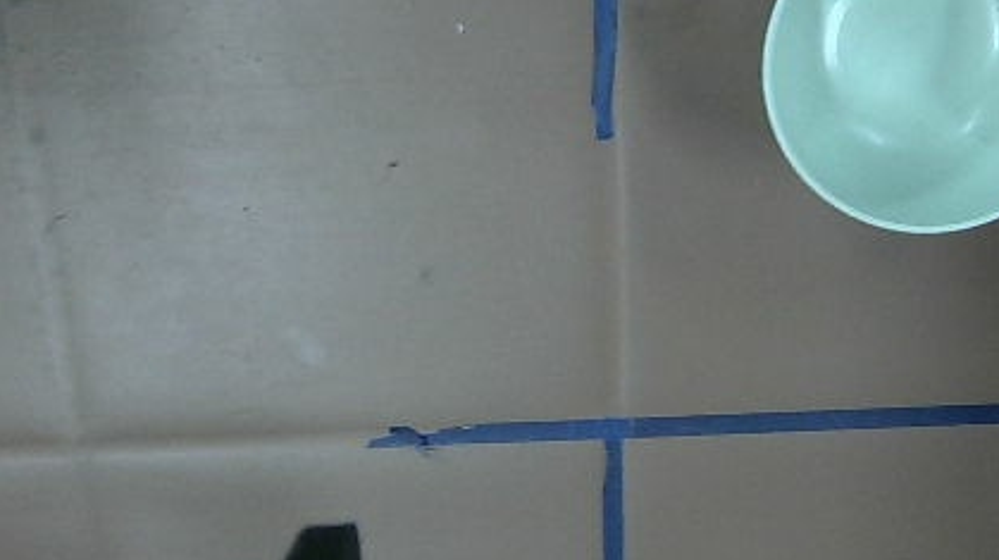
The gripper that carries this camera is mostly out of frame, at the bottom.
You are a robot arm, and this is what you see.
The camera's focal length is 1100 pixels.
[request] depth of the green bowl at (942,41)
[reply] Approx. 461 mm
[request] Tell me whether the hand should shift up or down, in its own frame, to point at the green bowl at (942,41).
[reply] Up
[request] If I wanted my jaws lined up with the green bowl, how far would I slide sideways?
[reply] Right by 126 mm
